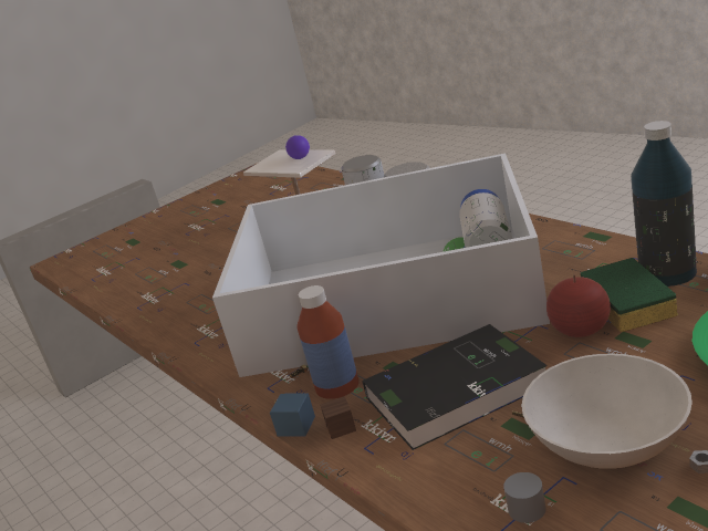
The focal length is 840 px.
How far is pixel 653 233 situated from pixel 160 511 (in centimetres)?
153.1

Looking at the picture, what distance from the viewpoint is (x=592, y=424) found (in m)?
0.85

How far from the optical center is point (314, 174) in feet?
5.70

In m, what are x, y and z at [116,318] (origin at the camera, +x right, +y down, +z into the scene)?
(-0.375, 0.083, 1.335)

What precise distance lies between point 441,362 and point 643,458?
0.902ft

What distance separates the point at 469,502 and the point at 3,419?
2.28m

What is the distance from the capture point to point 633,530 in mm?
725

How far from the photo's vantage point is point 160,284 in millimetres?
1411

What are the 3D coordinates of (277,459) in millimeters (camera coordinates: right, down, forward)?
(-201, 507, 2204)

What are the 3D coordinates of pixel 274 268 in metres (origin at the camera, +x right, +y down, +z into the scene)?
(-0.126, 0.004, 1.348)

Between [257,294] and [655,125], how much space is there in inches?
20.40

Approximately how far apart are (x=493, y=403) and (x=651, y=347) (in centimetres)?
19.6

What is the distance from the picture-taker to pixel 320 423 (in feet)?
3.16

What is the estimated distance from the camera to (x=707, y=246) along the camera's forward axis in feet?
8.81

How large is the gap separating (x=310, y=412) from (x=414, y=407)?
0.422 ft

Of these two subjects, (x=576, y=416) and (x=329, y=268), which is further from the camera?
(x=329, y=268)

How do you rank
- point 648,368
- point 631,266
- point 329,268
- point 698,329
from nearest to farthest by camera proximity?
point 648,368, point 698,329, point 631,266, point 329,268

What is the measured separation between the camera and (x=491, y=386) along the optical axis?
0.91 meters

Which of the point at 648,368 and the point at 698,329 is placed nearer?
the point at 648,368

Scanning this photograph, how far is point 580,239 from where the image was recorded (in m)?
1.22

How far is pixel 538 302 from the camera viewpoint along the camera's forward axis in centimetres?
102.8

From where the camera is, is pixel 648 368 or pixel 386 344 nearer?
pixel 648 368

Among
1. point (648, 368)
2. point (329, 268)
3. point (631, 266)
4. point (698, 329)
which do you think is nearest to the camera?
point (648, 368)
